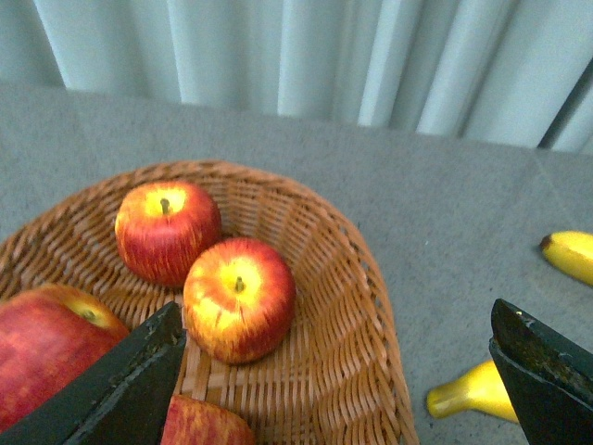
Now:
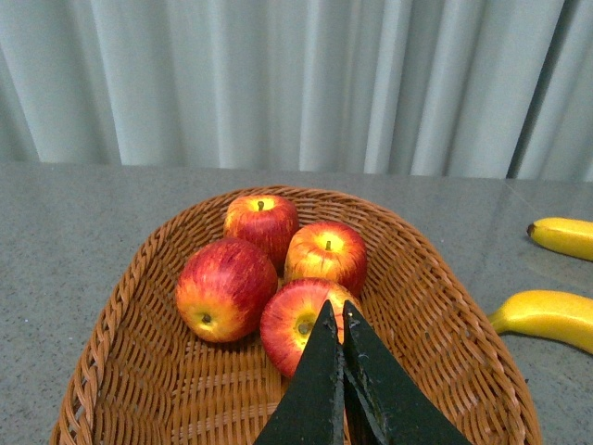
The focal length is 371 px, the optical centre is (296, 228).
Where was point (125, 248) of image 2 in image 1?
[27, 220]
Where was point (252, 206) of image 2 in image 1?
[153, 205]
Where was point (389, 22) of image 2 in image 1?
out of view
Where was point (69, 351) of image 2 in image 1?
out of view
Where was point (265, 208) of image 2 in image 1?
[170, 209]
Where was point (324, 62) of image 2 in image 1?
out of view
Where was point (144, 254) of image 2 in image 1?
out of view
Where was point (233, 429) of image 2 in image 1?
out of view
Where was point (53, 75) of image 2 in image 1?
out of view
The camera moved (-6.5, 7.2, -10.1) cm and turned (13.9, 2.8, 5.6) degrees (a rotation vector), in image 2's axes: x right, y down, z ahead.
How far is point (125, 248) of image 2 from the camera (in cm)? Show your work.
Same point in image 1: (27, 220)
Lens distortion: small
With the camera's turn undone = (27, 220) rotated by (-13.9, -2.8, -5.6) degrees = (-7, 342)
Disparity in x = -7 − 125 = -132 px
Pixels from centre = -7 − 296 = -303 px
Depth = (focal length × move right − pixels from centre × move ahead) ÷ disparity = (371 × (-6.5) − (-303) × (-10.1)) ÷ (-132) = (-2411.5 − 3060.3) ÷ (-132) = -5471.8 ÷ (-132) = 41.5 cm
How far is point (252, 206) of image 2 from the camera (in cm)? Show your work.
Same point in image 1: (153, 205)
Lens distortion: small
With the camera's turn undone = (153, 205) rotated by (-13.9, -2.8, -5.6) degrees = (132, 312)
Disparity in x = 132 − 252 = -120 px
Pixels from centre = 132 − 296 = -164 px
Depth = (focal length × move right − pixels from centre × move ahead) ÷ disparity = (371 × (-6.5) − (-164) × (-10.1)) ÷ (-120) = (-2411.5 − 1656.4) ÷ (-120) = -4067.9 ÷ (-120) = 33.9 cm
